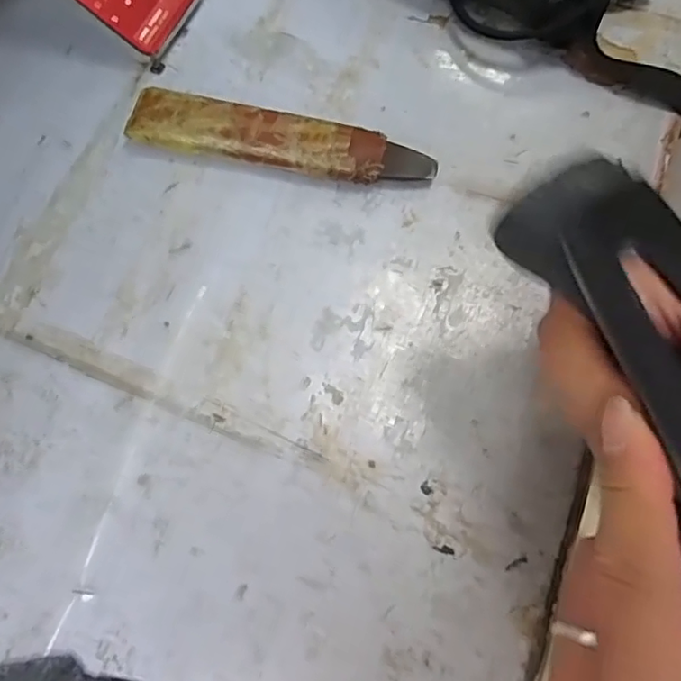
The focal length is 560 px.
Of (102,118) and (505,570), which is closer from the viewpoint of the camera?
(505,570)

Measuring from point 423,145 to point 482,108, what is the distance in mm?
45

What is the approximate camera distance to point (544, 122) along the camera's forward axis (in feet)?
1.147

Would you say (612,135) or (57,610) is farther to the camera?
(612,135)

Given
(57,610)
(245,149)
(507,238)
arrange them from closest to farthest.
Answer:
(507,238)
(57,610)
(245,149)

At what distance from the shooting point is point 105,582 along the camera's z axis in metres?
0.275

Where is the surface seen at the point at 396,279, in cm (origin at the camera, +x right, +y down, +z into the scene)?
(3.1, -3.6, 32.2)

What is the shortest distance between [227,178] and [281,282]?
0.078 m

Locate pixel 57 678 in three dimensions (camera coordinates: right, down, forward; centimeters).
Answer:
(-13.1, 15.5, 26.0)

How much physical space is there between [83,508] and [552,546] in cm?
23.4

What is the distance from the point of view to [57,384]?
297mm

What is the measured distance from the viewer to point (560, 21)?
0.336 meters

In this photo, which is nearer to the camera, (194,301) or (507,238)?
(507,238)

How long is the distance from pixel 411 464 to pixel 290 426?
0.065 m

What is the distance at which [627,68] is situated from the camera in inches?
14.11

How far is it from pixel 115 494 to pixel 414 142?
0.269 m

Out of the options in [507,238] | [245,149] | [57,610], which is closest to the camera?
[507,238]

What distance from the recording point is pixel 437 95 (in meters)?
0.352

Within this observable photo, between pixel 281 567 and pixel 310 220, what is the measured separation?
0.623 ft

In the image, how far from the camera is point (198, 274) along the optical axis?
0.318m

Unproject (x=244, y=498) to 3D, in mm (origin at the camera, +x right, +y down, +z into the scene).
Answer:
(-50, 80, 289)

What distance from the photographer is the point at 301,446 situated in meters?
0.296

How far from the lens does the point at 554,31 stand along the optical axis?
1.117 feet
